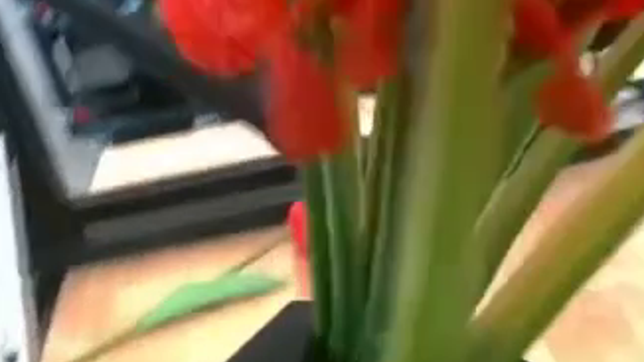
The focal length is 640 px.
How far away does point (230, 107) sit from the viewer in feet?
1.363

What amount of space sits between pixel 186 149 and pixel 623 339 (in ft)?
1.226

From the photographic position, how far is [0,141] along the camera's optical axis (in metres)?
0.375

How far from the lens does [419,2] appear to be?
0.061 meters

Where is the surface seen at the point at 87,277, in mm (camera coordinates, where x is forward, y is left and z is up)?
(429, 161, -67)

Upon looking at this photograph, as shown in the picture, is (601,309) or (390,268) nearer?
(390,268)

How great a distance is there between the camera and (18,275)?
1.179ft

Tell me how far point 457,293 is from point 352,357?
0.062 feet

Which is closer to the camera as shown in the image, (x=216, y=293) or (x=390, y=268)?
(x=390, y=268)

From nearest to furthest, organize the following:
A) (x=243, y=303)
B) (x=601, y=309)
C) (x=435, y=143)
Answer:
(x=435, y=143) → (x=601, y=309) → (x=243, y=303)

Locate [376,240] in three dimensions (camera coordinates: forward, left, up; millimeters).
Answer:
(72, -6, -7)

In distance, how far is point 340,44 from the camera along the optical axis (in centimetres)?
6.5

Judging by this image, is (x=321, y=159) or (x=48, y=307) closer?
(x=321, y=159)

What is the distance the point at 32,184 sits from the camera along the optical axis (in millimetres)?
397

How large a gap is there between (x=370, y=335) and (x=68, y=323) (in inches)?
14.33

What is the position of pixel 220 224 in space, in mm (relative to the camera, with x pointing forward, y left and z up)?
(446, 72, -31)

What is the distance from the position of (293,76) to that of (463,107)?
0.018 m

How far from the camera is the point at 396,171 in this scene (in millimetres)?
67

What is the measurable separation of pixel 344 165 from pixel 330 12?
18 millimetres

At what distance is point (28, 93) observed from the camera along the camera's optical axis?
38.4 centimetres

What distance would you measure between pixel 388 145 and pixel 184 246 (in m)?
0.395

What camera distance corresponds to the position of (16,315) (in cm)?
35.3

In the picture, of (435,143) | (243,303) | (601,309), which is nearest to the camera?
(435,143)
